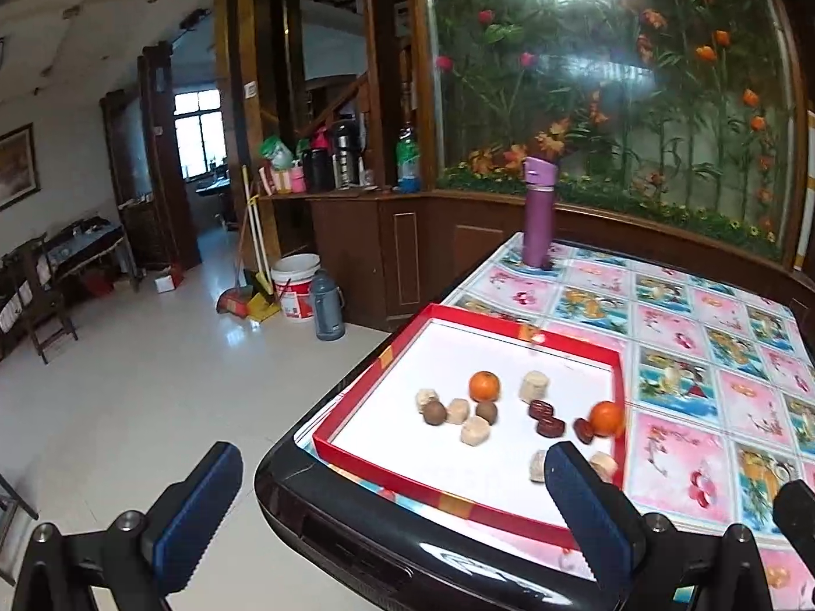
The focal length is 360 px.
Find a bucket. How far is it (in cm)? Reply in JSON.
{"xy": [293, 274], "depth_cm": 190.7}
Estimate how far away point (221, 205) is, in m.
3.90
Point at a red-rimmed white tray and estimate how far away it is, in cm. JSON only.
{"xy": [374, 434], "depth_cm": 32.7}
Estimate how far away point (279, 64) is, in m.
1.63
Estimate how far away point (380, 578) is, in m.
0.23
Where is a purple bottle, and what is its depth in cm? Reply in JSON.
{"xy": [539, 173], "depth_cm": 57.6}
